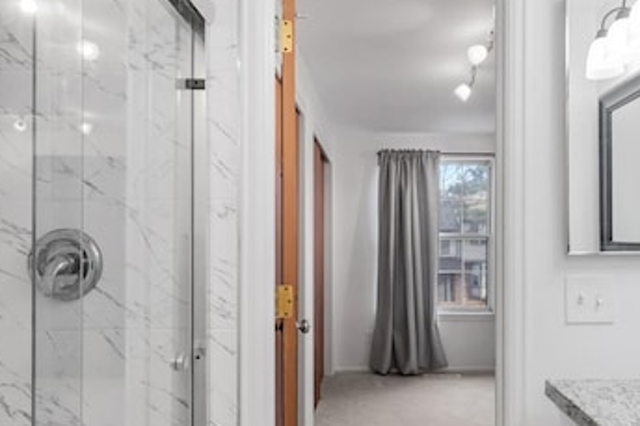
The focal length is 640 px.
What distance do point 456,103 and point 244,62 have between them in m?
3.80

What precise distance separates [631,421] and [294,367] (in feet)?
4.14

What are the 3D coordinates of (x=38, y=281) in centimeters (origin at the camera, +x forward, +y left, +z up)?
(116, 48, -12)

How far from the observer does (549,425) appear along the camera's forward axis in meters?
1.62

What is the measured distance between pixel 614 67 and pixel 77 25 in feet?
4.11

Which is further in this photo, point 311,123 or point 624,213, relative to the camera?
point 311,123

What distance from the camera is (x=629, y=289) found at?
163 cm

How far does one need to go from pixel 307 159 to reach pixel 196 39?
2.79 metres

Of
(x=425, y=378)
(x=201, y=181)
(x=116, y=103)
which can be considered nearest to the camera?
(x=116, y=103)

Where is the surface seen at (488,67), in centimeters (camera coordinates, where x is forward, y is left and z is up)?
(427, -114, 97)

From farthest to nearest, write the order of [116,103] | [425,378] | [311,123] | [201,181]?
[425,378]
[311,123]
[201,181]
[116,103]

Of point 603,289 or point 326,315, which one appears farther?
point 326,315

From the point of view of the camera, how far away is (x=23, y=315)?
3.64 ft

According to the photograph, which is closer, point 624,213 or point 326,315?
point 624,213

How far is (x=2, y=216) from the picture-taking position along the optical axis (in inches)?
42.8

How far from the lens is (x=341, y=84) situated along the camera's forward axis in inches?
190

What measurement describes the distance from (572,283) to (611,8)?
0.72 meters

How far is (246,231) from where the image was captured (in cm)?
172

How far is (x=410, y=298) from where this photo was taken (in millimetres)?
6090

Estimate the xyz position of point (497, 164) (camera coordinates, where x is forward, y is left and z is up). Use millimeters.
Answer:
(1740, -494, 133)

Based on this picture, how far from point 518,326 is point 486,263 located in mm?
4997

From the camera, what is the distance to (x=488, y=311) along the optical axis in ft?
20.8

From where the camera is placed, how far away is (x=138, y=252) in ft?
5.10
